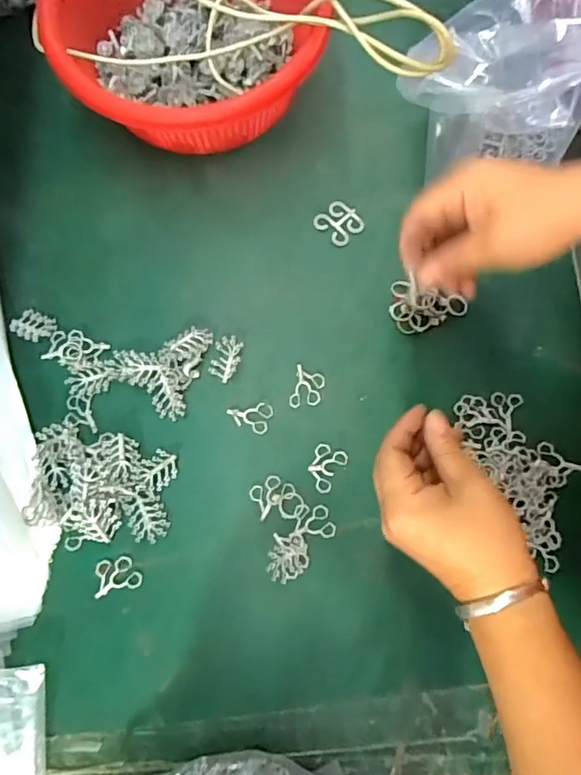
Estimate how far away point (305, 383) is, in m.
0.407
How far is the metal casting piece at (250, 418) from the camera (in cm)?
40.7
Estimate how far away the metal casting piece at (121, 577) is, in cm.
37.9
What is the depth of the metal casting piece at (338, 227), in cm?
44.1
